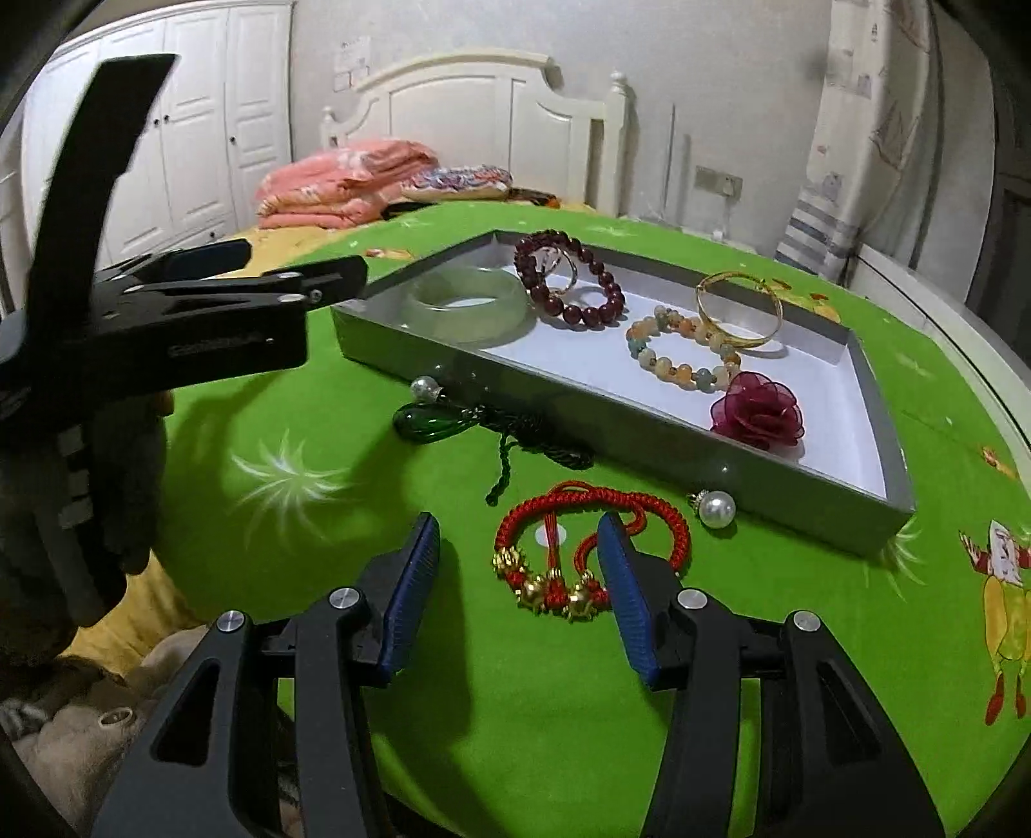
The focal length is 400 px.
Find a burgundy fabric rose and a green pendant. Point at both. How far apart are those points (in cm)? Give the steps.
Burgundy fabric rose: at (760, 414), depth ≈ 14.9 cm
Green pendant: at (417, 423), depth ≈ 16.6 cm
Difference across the image ≈ 14.8 cm
Depth difference = 16.6 - 14.9 = 1.7 cm
Straight-line distance = sqrt(difference across the image^2 + depth difference^2) = sqrt(14.8^2 + 1.7^2) = 14.9 cm
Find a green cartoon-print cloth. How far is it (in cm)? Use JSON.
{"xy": [520, 726], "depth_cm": 8.3}
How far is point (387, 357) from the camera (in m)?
0.191
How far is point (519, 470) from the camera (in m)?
0.152
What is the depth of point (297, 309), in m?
0.090
